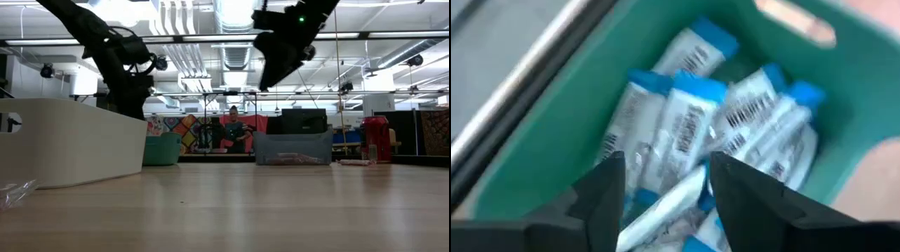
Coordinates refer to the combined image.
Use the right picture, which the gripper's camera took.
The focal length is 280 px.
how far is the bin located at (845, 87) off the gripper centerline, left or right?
right 10.2 cm
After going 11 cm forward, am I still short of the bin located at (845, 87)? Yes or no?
no
